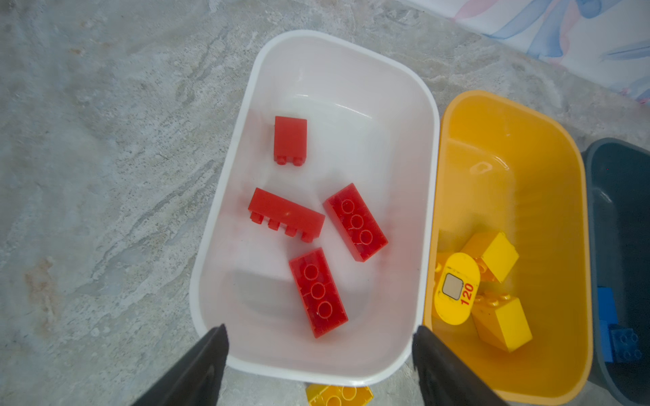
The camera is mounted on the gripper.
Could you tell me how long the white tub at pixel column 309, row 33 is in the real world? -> 246 millimeters.
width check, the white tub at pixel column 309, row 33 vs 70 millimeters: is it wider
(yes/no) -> Yes.
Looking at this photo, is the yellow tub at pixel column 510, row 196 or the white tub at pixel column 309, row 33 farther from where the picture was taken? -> The yellow tub.
